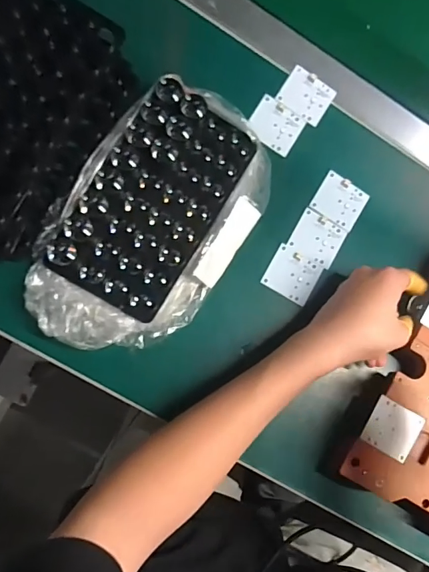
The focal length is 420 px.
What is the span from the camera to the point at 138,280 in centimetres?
38.1

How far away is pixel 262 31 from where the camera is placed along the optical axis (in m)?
0.46

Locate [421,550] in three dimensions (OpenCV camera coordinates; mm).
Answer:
(201, 255, 354)

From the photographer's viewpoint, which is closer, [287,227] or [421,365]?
[421,365]

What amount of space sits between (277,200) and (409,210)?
0.13 m

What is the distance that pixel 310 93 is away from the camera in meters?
0.44

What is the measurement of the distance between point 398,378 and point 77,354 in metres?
0.28

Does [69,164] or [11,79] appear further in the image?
[69,164]

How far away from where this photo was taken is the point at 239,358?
1.250ft

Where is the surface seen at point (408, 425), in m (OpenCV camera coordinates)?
(0.174, 0.124, 0.345)

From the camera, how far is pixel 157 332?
1.268 ft

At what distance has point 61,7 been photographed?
37.6cm

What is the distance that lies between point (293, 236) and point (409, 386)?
0.18 metres

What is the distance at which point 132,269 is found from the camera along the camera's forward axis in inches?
15.07

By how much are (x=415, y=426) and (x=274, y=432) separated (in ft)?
0.42

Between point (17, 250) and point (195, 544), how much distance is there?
316mm

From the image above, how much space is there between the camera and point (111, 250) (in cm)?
38.2

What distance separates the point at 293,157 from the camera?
428 millimetres

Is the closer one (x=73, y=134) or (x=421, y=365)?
(x=421, y=365)

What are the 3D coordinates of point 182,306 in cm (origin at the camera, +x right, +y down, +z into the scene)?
(-2.6, 2.1, 38.7)
